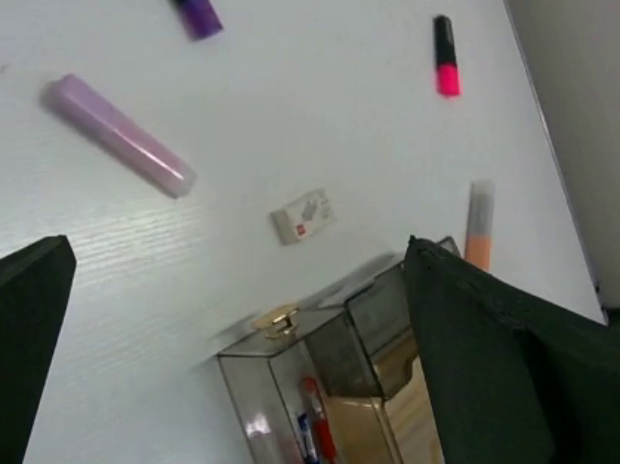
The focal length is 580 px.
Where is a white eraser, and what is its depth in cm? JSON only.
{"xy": [301, 216], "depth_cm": 48.4}
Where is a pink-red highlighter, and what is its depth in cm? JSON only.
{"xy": [446, 58], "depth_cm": 69.7}
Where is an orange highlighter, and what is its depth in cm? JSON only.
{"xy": [478, 226], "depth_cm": 66.2}
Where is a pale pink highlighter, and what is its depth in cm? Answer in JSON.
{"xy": [117, 133], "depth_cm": 39.7}
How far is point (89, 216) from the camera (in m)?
0.385
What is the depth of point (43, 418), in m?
0.340
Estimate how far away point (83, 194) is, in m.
0.386
